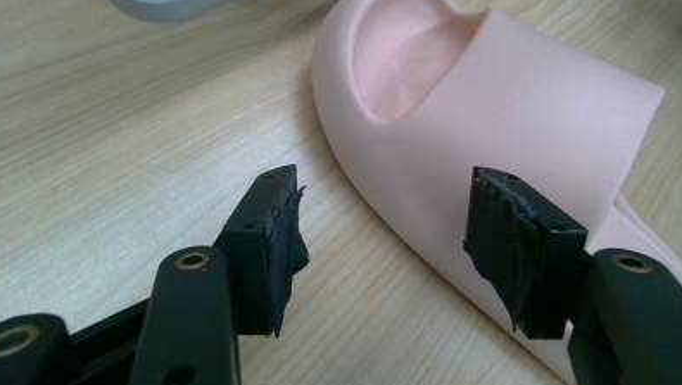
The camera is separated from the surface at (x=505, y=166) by 0.13m.
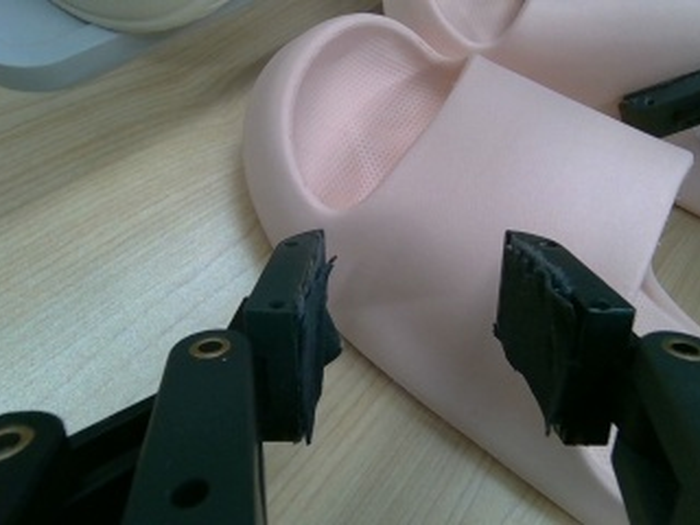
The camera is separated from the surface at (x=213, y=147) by 0.18m.
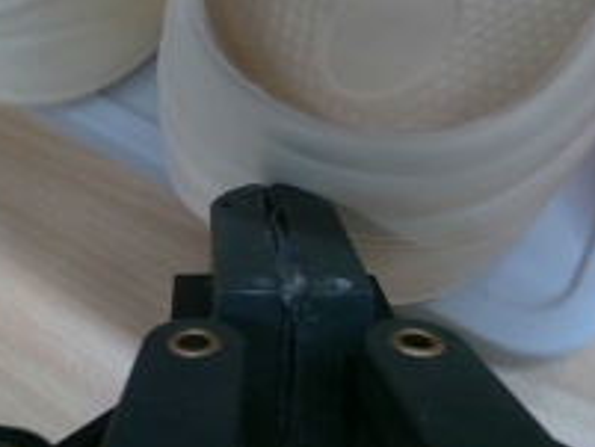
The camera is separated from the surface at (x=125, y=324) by 0.15m.
